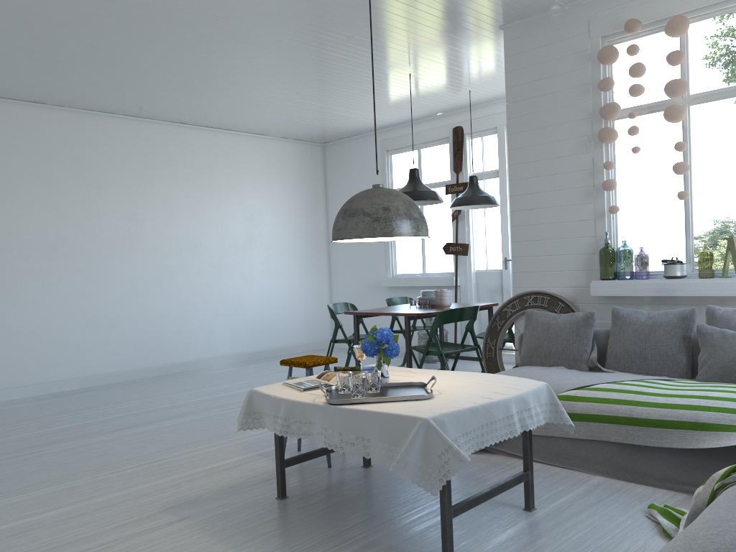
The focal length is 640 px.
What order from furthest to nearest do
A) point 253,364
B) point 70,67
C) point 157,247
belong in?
point 253,364 > point 157,247 > point 70,67

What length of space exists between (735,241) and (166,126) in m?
7.54

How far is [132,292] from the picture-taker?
8904mm

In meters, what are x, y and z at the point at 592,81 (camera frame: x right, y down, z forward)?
(1.95, -1.79, 5.53)

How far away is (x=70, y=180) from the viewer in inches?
327

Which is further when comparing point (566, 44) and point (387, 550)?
point (566, 44)

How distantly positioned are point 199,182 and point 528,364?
625 centimetres

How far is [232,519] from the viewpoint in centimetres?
370

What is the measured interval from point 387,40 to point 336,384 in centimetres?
395

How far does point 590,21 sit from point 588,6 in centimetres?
13

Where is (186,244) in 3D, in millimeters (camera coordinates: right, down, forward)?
(-2707, -639, 9507)

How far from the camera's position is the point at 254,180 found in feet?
34.1

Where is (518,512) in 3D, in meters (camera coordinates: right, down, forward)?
(0.86, 1.28, 3.62)

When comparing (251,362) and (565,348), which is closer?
(565,348)

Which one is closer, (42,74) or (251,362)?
(42,74)

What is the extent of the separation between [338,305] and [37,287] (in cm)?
380

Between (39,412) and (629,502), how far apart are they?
6034 mm

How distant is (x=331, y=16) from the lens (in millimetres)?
5698

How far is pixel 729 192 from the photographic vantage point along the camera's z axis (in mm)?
4910

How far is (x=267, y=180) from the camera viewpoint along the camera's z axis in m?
10.6

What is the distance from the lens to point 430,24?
19.6ft

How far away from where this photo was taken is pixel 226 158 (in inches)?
395

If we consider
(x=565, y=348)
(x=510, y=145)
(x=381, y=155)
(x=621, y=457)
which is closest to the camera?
(x=621, y=457)
